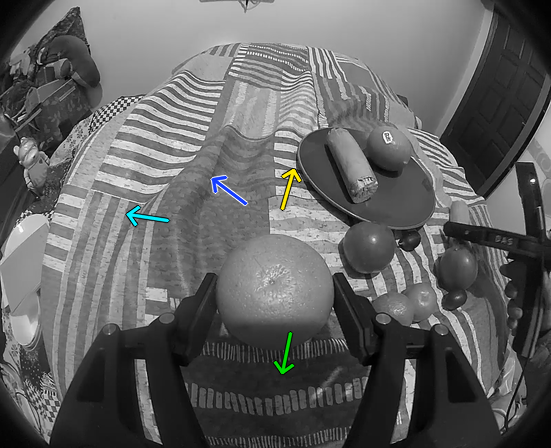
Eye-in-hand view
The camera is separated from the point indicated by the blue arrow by 211 millimeters.
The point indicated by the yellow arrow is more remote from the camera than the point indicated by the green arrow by 115 millimeters.
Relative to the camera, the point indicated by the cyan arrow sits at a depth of 187 millimeters.
